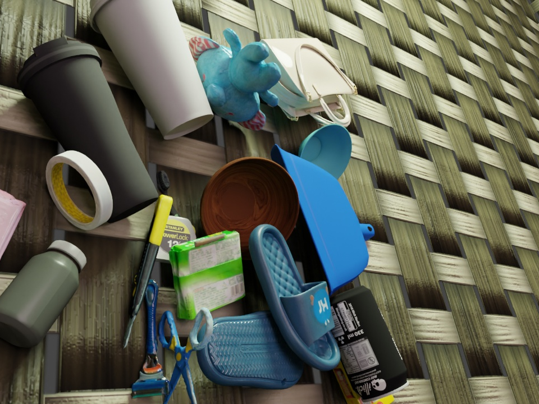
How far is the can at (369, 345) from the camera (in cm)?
73.3
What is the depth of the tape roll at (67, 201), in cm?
59.9
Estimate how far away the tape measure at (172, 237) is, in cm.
68.2
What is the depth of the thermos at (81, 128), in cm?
64.8
